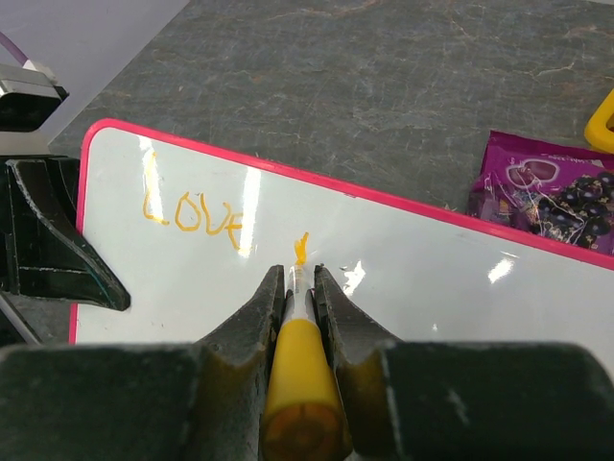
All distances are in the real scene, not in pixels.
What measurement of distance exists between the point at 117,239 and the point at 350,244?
0.546 ft

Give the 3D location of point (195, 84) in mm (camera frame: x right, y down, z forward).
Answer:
(-169, -225, 571)

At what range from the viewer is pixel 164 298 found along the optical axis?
0.257m

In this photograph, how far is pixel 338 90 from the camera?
1.609ft

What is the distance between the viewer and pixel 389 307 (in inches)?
8.06

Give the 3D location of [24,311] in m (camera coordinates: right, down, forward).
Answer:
(-0.351, 0.100, 0.463)

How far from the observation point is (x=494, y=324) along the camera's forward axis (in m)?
0.188

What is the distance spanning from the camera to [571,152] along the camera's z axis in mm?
327

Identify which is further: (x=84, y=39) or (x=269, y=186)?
(x=84, y=39)

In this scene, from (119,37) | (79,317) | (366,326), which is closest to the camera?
(366,326)

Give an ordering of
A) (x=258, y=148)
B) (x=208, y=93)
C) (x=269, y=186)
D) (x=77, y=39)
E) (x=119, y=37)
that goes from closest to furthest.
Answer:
(x=269, y=186)
(x=258, y=148)
(x=208, y=93)
(x=77, y=39)
(x=119, y=37)

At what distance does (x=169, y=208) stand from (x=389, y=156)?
0.885 feet

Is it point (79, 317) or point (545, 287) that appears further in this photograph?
point (79, 317)

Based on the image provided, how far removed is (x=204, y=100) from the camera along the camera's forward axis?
0.549 metres

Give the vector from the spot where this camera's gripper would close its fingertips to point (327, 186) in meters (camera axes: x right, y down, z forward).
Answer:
(0.014, -0.042, 0.051)

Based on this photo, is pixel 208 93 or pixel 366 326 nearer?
pixel 366 326

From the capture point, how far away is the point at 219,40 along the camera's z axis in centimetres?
60.3

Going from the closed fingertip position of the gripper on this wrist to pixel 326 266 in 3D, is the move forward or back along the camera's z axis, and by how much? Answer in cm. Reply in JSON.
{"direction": "forward", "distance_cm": 6.4}

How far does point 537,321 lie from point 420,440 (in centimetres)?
18.2

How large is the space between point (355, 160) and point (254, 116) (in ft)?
0.536

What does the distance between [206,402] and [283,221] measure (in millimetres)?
177

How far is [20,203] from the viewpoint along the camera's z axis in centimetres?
25.2

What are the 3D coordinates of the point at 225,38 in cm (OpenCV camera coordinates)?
(-12.8, -31.0, 60.1)

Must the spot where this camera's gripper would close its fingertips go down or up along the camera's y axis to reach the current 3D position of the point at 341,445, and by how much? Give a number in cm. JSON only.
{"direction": "down", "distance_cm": 2.1}

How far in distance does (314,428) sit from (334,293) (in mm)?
53

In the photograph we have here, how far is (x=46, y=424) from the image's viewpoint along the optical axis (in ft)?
0.101

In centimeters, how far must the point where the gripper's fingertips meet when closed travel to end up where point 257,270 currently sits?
8.4
